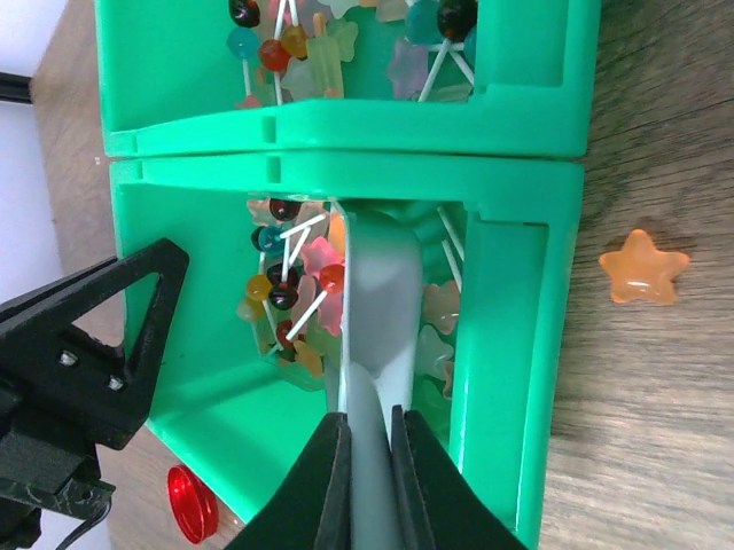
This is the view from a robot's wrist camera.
Of the spot at [47, 327] and the spot at [674, 474], the one with the larger depth is the spot at [47, 327].
Of the spot at [607, 17] and the spot at [429, 188], the one with the larger depth is the spot at [607, 17].
Of the spot at [545, 417] and the spot at [207, 40], the one with the larger depth is the spot at [207, 40].
